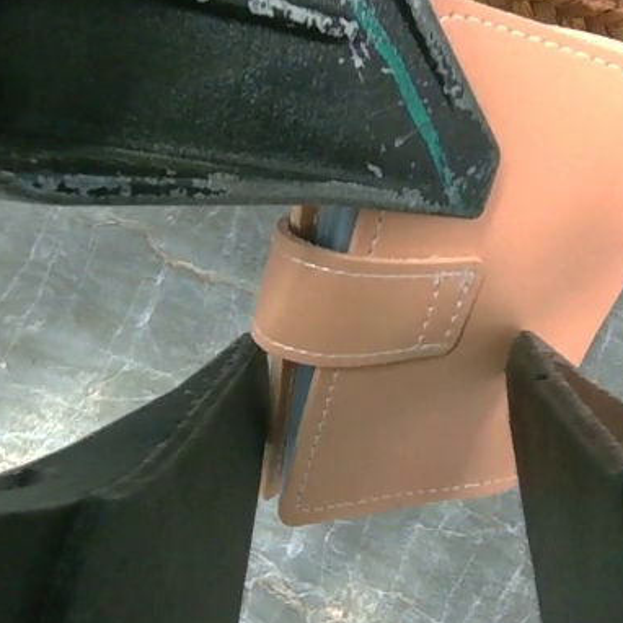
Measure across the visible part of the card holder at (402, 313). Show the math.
Physical size ≈ 10.3 cm
Edge pixels: (301, 523), (577, 31)
Size in pixels = √((577 − 301)² + (523 − 31)²) = 564 px
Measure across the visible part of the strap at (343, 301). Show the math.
Physical size ≈ 3.7 cm
Edge pixels: (262, 285), (463, 326)
Size in pixels = √((463 − 262)² + (326 − 285)²) = 205 px
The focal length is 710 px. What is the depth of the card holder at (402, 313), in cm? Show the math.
Depth = focal length × physical size ÷ size in pixels = 710 × 10.3 ÷ 564 = 13.0 cm
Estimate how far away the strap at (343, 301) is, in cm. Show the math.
Depth = focal length × physical size ÷ size in pixels = 710 × 3.7 ÷ 205 = 12.8 cm
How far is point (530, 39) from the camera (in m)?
0.11
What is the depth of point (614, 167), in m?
0.12
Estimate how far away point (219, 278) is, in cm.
25.0
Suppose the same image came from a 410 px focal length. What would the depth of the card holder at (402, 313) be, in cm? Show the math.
Depth = focal length × physical size ÷ size in pixels = 410 × 10.3 ÷ 564 = 7.5 cm
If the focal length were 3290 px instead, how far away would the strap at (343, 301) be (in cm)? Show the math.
Depth = focal length × physical size ÷ size in pixels = 3290 × 3.7 ÷ 205 = 59.4 cm
